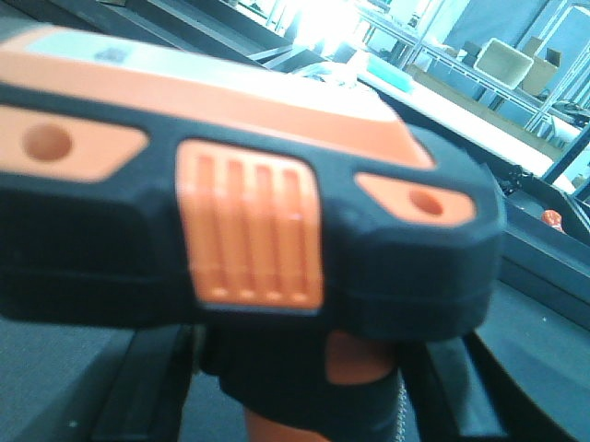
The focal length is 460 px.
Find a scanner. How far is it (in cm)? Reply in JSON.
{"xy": [250, 231], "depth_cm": 5.7}
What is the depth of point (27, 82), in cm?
6.1
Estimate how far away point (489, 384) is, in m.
0.081
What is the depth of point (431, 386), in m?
0.083
